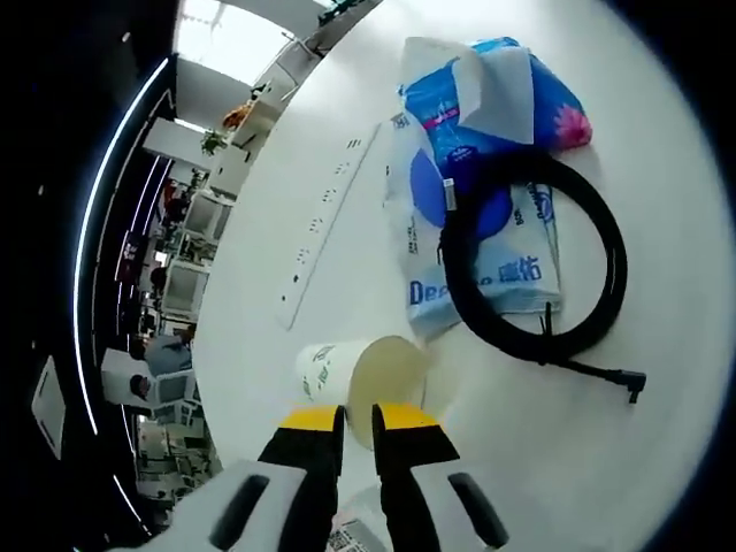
how far away is the spot at (304, 301) from the camera in this shot
In cm, please.

28.8

In terms of distance from the camera, does the spot at (366, 192) exceed the spot at (169, 181)? (yes/no)

No

Give me the range from the camera to the spot at (212, 328). In cm, please.

59.1

I need to know: is the spot at (265, 263) nearer the camera than the spot at (538, 382) is? (yes/no)

No

